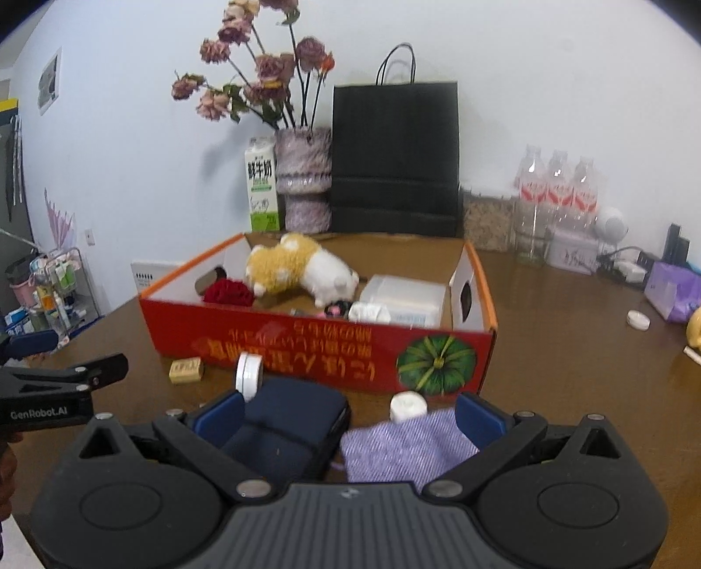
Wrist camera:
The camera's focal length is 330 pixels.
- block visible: yes
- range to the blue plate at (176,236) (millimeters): no blue plate in this image
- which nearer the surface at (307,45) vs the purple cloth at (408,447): purple cloth at (408,447)
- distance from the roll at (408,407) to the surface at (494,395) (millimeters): 81
